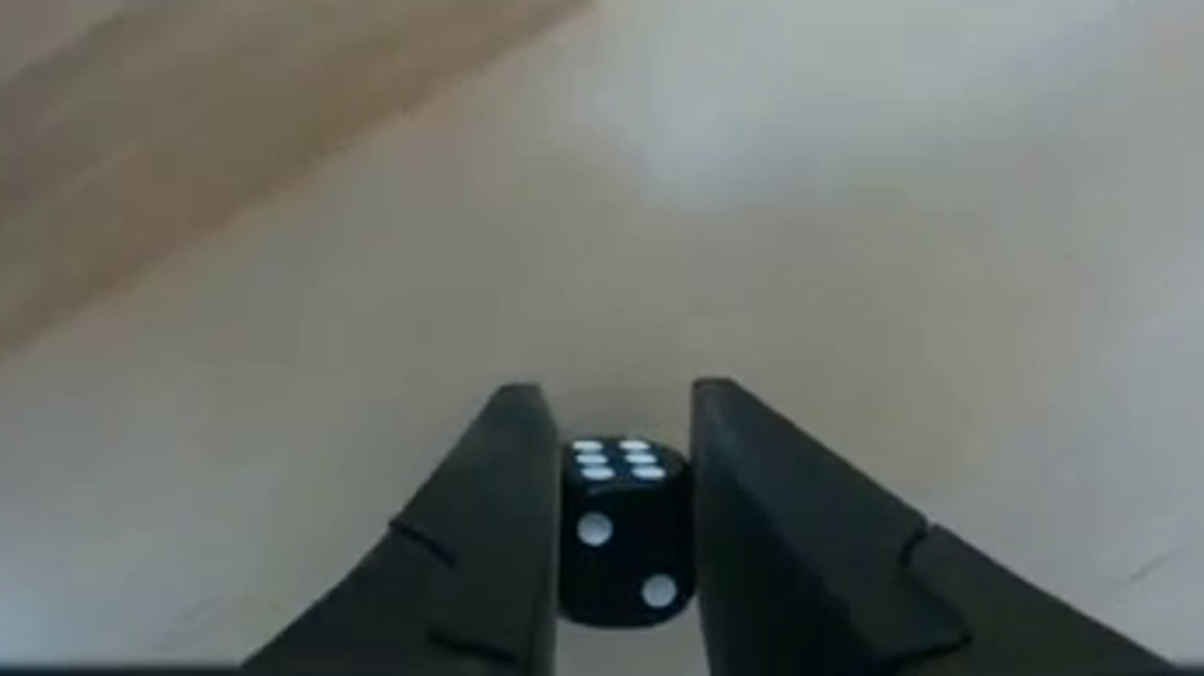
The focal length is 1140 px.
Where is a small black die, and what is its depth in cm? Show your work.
Location: (628, 481)
Edges: (626, 439), (626, 625)
Span in pixels = 625 − 439 = 186 px
True span ≈ 1.7 cm
Distance = focal length × true span ÷ span in pixels = 1140 × 1.7 ÷ 186 = 10.4 cm
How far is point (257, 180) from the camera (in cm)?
11.0
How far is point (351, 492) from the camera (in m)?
0.115
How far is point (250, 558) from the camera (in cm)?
11.5
